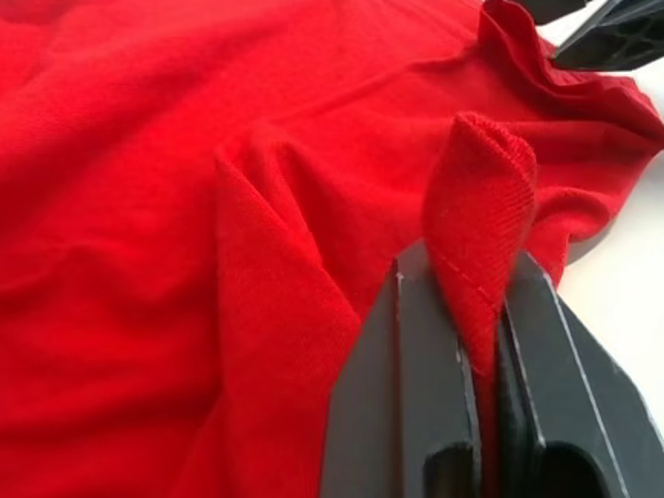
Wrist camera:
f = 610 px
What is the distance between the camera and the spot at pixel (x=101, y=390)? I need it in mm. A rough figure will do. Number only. 128
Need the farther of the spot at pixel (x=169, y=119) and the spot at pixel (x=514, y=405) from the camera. spot at pixel (x=169, y=119)
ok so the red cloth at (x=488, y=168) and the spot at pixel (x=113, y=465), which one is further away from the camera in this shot spot at pixel (x=113, y=465)
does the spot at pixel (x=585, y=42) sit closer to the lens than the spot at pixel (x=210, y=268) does no
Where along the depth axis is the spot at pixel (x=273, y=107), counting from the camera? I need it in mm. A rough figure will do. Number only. 192
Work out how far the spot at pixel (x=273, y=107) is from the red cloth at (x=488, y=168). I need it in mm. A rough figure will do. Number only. 131
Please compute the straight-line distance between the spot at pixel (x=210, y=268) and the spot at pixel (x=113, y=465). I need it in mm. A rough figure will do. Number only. 45
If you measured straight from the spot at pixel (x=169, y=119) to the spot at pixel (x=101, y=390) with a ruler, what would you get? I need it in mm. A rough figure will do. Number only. 83
